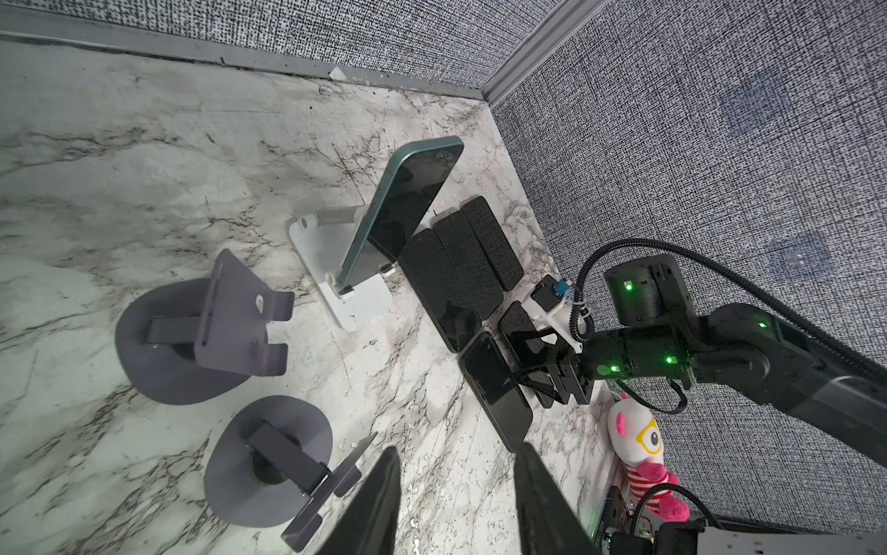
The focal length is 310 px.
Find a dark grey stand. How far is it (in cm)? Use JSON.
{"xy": [201, 332], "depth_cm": 14.6}
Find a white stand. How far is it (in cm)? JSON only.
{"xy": [321, 232], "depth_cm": 29.8}
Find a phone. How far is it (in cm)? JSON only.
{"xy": [423, 160], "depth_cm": 19.7}
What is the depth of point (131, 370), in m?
0.200
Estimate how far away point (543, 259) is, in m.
0.613
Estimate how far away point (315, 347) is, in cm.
28.0
